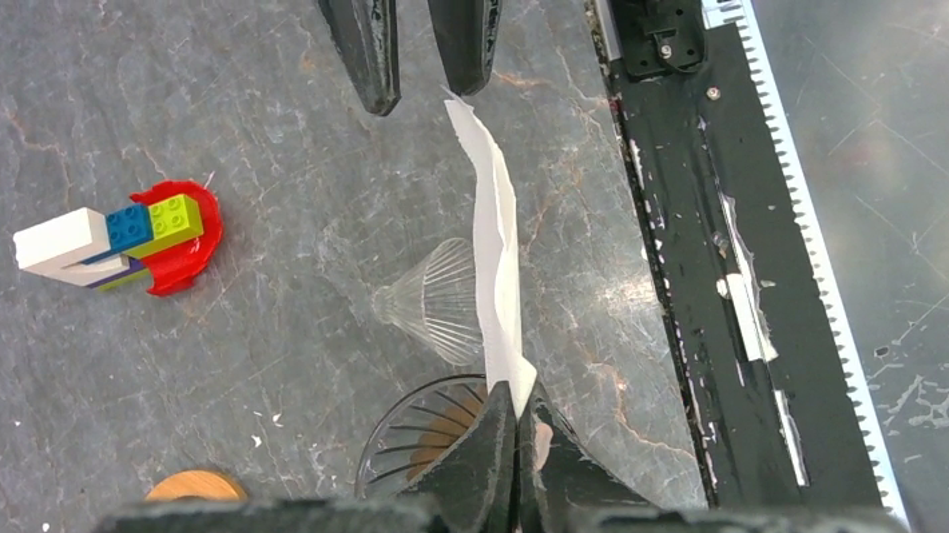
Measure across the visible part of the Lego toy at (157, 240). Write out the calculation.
Physical size ≈ 14.5 cm
Opposite edges: (47, 276), (221, 220)
Size in the image = sqrt((221 - 47)^2 + (276 - 220)^2) = 183 px
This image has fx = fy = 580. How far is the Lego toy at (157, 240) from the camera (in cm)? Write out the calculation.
Depth = focal length * physical size / size in the image = 580 * 14.5 / 183 = 46.0 cm
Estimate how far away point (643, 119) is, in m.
0.492
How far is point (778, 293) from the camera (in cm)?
45.0
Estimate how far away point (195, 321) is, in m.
0.511
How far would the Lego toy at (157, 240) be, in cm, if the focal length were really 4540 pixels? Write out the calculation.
Depth = focal length * physical size / size in the image = 4540 * 14.5 / 183 = 359.7 cm
